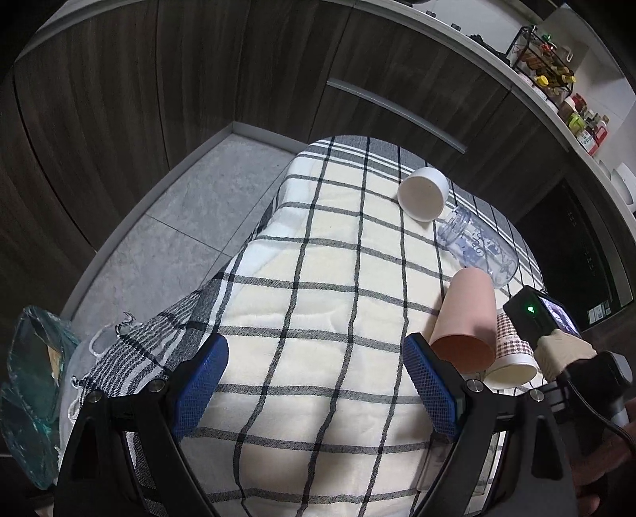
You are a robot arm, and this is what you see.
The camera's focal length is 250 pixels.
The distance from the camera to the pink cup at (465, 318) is 0.190 m.
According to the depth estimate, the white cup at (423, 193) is 0.287 m from the camera.
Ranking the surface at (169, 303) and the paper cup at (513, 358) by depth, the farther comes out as the surface at (169, 303).
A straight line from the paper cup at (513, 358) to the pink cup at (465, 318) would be 0.094 m long.
